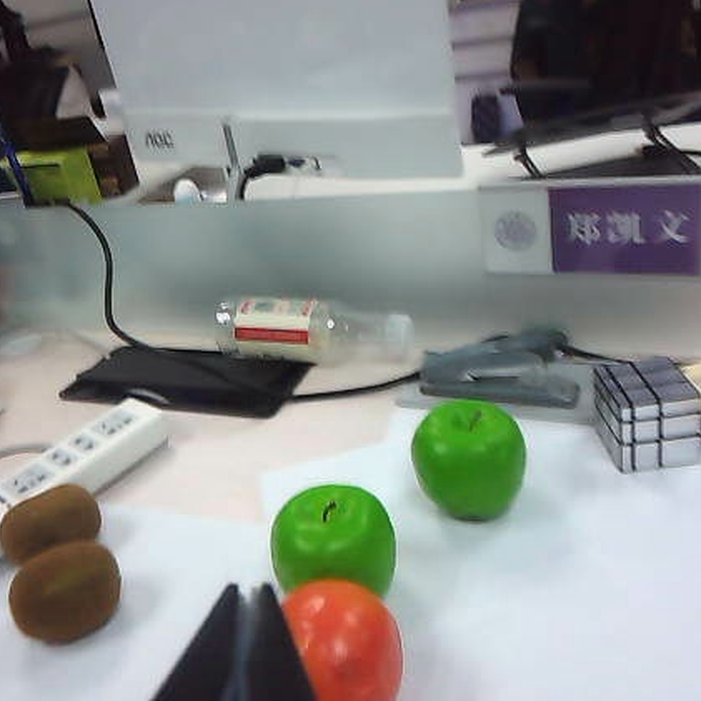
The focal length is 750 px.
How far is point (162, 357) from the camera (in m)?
0.842
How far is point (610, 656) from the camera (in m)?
0.428
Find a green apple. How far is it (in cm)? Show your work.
Position in the image: (332, 533)
Endpoints: (271, 535), (394, 542)
Apparent size = sqrt((394 - 271)^2 + (542 - 535)^2) = 123 px
Actual size ≈ 7.7 cm
Depth = focal length * actual size / apparent size = 750 * 7.7 / 123 = 47.0 cm
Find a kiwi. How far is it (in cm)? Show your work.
Position in the image: (65, 591)
Endpoints: (45, 551), (86, 633)
Apparent size = sqrt((86 - 45)^2 + (633 - 551)^2) = 92 px
Actual size ≈ 6.0 cm
Depth = focal length * actual size / apparent size = 750 * 6.0 / 92 = 48.9 cm
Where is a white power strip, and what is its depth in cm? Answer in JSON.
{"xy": [120, 435], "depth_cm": 66.6}
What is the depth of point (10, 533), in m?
0.556
